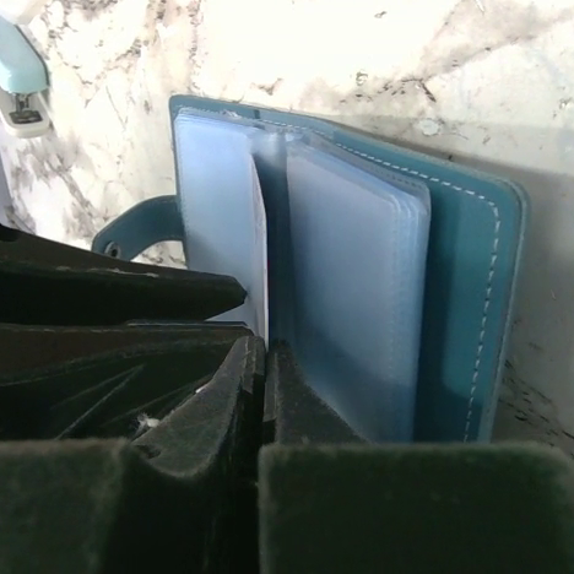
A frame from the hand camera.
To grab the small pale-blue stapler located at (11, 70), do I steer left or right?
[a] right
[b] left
[b]
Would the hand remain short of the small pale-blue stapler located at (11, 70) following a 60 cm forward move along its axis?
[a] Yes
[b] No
[b]
